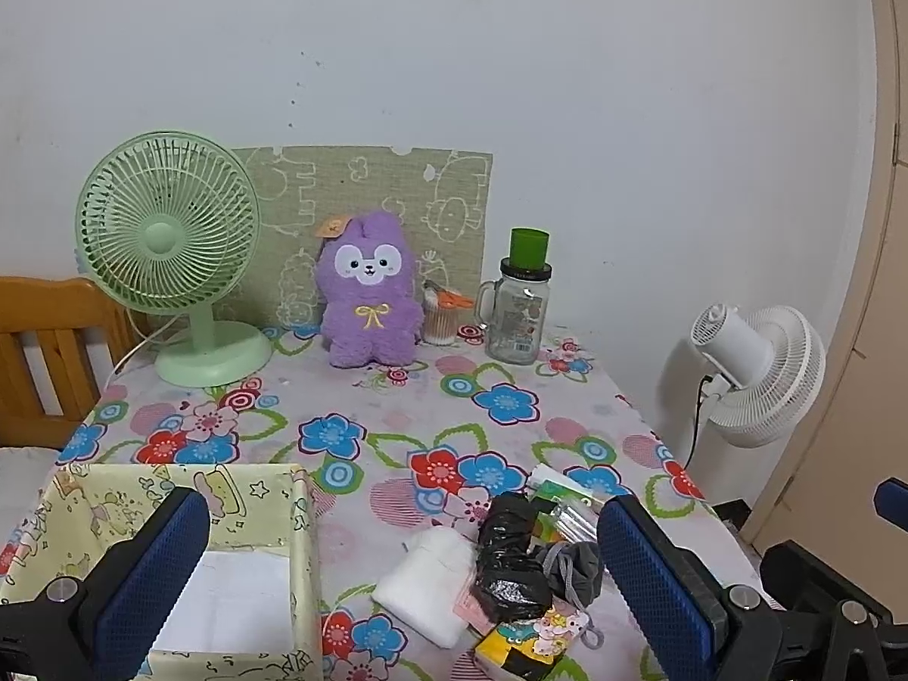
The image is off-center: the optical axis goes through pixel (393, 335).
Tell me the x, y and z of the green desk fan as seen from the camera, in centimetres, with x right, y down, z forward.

(-24.3, -15.3, 42.3)

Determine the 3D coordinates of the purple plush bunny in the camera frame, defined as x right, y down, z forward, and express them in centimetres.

(-4.9, -11.6, 61.8)

